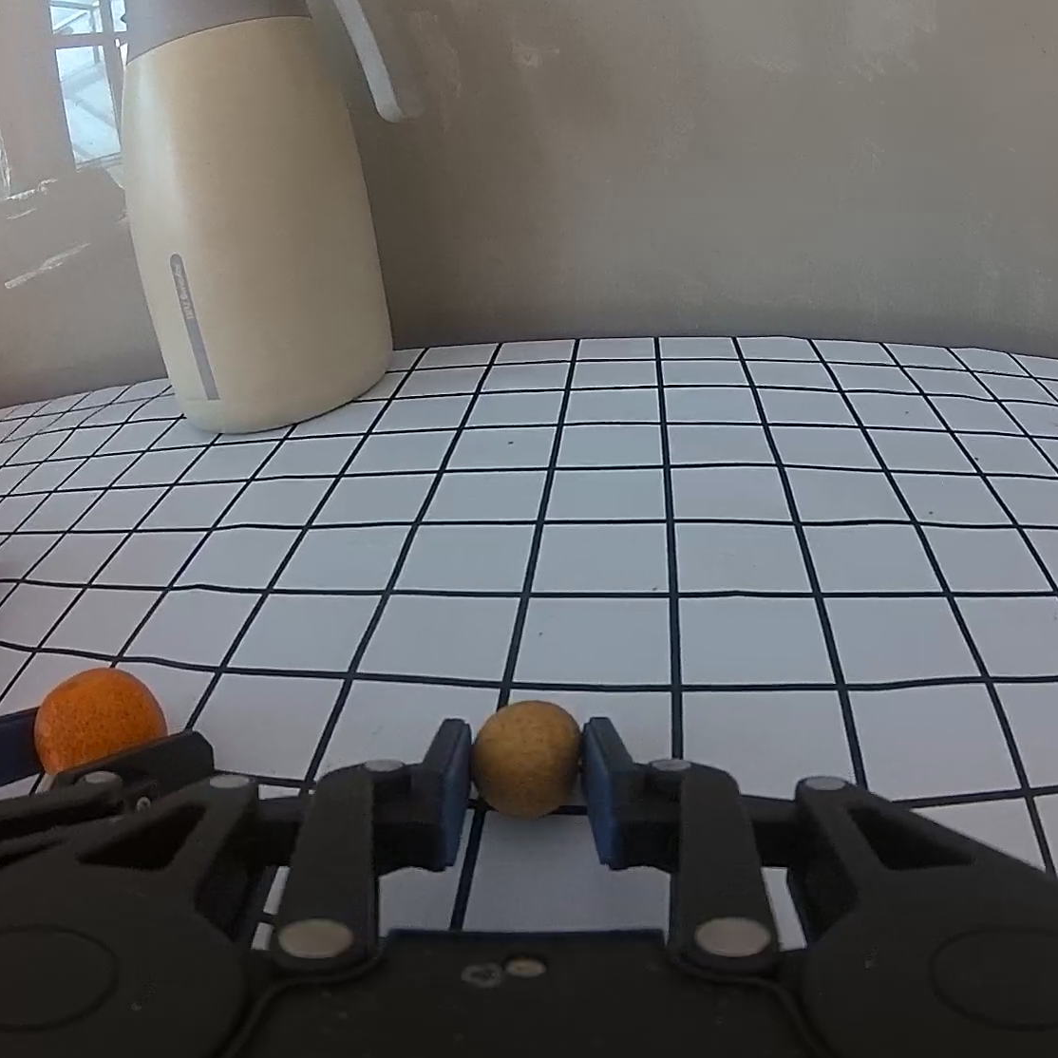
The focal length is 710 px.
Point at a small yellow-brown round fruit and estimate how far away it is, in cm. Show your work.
Location: (525, 757)
Edges: (518, 816), (532, 701)
Span in pixels = √((532 − 518)² + (816 − 701)²) = 116 px
Real span ≈ 2.4 cm
Distance from the camera = focal length × real span / span in pixels = 710 × 2.4 / 116 = 14.7 cm
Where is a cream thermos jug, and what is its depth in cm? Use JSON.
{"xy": [240, 161], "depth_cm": 27.4}
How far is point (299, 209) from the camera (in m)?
0.300
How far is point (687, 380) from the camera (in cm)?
35.1
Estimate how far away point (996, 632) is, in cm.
19.0
